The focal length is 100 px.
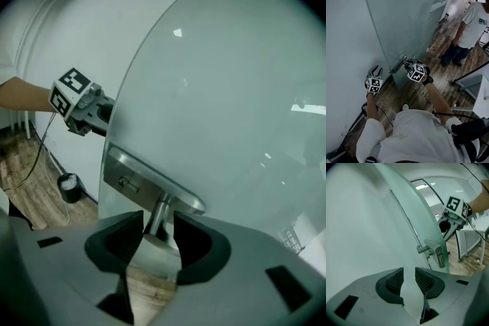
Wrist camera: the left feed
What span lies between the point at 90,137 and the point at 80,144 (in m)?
0.144

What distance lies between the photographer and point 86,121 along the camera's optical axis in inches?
6.04

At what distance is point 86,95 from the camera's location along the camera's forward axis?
0.452ft

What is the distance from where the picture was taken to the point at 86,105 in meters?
0.146

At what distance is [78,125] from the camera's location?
158 mm

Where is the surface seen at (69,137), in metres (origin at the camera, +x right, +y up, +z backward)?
(-0.802, 0.226, -0.608)

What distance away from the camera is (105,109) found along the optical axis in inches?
7.37

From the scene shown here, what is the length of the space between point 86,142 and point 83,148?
74 mm

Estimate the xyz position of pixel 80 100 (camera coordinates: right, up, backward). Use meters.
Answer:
(-0.162, 0.126, -0.133)

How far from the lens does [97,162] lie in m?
0.656

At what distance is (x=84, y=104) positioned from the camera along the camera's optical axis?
0.141 meters

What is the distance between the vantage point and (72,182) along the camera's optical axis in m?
0.757

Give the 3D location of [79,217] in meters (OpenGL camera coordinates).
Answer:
(-0.910, -0.606, -0.763)

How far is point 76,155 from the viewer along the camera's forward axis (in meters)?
0.677
